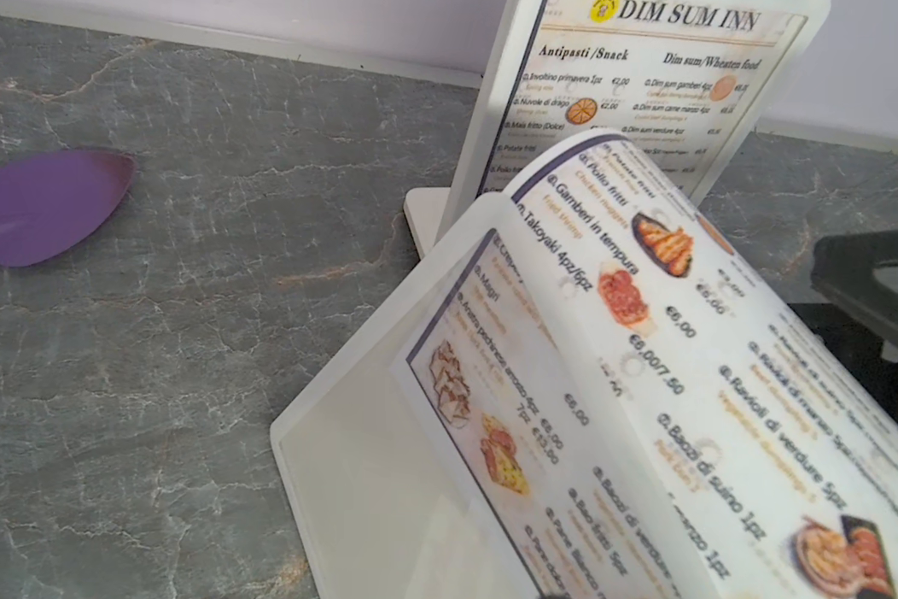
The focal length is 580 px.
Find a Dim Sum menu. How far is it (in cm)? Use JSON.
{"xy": [827, 526], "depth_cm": 14.2}
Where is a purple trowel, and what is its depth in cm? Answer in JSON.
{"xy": [42, 202], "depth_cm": 36.6}
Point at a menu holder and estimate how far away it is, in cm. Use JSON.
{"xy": [588, 424], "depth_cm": 16.1}
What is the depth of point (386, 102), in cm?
48.3
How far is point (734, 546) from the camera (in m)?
0.14
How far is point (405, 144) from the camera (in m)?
0.47
